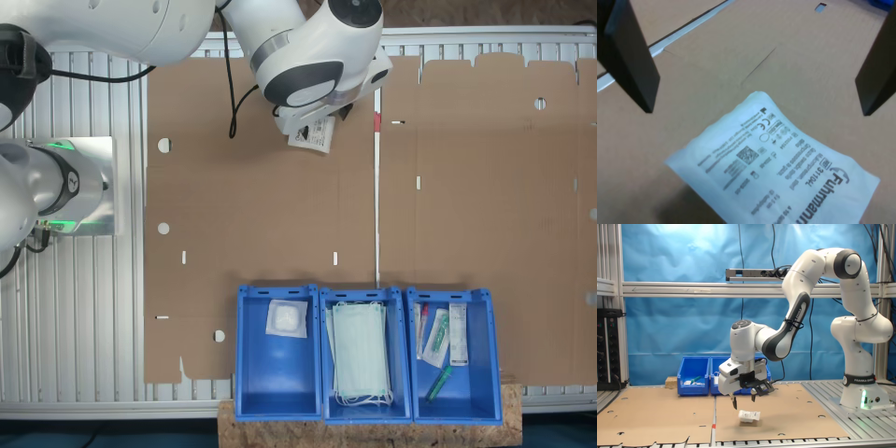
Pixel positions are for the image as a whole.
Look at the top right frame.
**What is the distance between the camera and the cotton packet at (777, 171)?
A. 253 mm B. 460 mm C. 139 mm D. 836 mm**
C

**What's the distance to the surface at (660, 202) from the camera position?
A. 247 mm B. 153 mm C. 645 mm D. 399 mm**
B

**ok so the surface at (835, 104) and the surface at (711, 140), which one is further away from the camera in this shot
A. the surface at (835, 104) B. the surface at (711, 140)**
A

